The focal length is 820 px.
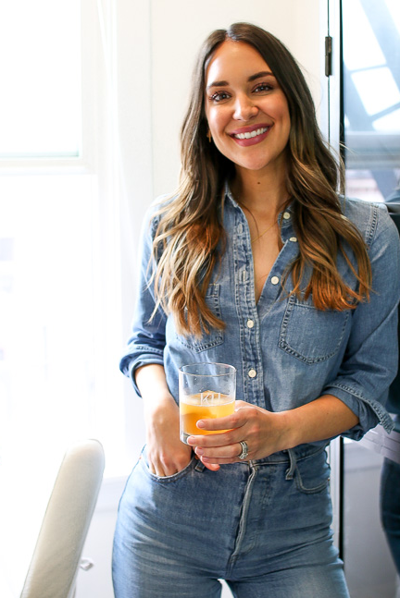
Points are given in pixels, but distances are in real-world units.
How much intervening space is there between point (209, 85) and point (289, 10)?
1149 millimetres

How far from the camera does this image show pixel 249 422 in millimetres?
1292

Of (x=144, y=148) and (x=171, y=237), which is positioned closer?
(x=171, y=237)

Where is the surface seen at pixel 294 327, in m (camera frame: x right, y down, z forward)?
(0.17, 0.05, 1.44)

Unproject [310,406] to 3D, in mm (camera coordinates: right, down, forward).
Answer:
(191, 185, 1407)

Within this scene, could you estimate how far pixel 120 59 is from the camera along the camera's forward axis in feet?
7.62

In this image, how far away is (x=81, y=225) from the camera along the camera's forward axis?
247cm

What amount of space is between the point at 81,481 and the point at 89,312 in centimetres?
100

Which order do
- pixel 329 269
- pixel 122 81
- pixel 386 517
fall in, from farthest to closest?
pixel 122 81, pixel 386 517, pixel 329 269

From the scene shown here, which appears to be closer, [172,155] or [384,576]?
[384,576]

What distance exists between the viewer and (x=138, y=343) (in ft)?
5.47

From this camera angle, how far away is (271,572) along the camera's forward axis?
142 cm

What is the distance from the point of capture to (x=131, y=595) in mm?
1450

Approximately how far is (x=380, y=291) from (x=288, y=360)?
0.21 m

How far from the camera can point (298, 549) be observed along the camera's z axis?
4.67ft

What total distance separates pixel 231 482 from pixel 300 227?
0.47m

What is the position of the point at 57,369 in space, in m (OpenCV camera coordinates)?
(-0.43, 0.21, 2.50)

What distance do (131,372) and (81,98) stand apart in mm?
1036

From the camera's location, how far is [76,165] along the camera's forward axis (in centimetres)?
239

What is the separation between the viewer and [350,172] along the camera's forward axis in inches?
69.5

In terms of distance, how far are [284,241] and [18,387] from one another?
126 cm

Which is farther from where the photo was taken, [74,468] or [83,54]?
[83,54]

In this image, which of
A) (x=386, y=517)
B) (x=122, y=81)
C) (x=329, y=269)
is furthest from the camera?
(x=122, y=81)
